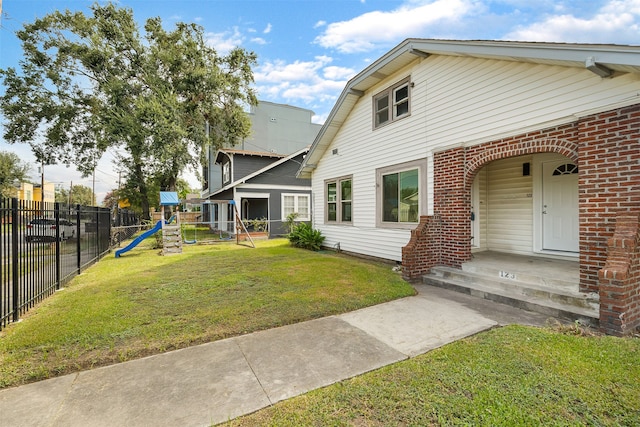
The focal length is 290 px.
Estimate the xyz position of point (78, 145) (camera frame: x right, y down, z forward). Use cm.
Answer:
(-1744, -491, 2108)

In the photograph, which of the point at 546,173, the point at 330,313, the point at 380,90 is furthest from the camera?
the point at 380,90

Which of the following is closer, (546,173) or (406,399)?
(406,399)

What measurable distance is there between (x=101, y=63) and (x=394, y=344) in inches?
928

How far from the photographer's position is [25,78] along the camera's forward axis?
1836 centimetres

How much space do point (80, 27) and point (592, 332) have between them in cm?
2656

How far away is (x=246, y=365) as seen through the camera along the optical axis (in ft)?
9.70

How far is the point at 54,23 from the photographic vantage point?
59.3 feet

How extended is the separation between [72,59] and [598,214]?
86.7ft

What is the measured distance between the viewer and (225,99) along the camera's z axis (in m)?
21.7

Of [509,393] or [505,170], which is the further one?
[505,170]

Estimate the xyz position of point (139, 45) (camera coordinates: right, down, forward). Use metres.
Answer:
(-11.93, -11.11, 19.30)

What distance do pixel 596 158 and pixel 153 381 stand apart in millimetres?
6183

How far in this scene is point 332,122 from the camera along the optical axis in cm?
1006

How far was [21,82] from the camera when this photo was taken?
18.4 m

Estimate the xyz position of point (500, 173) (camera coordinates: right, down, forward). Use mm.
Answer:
(4645, -1029, 7512)

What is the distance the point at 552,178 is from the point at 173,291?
8364mm

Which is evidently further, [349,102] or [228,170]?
[228,170]

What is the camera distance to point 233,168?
18.0 metres

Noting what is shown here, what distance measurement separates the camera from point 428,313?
440 cm

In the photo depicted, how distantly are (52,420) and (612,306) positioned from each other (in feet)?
18.7

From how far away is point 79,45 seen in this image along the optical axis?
17.9 meters

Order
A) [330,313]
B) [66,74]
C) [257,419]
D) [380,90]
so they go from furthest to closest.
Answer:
[66,74], [380,90], [330,313], [257,419]
